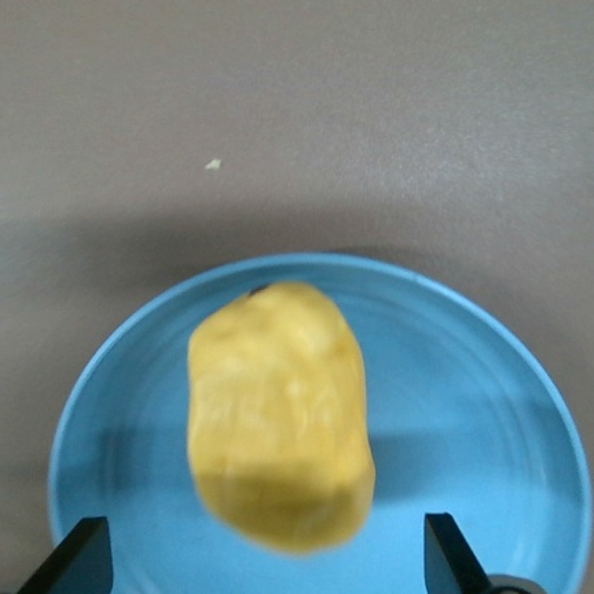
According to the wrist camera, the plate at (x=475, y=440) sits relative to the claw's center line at 1.3cm up.
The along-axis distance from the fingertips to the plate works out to 4.1cm.
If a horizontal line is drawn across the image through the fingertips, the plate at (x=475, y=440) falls above it.
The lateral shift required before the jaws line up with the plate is 7.7cm right.
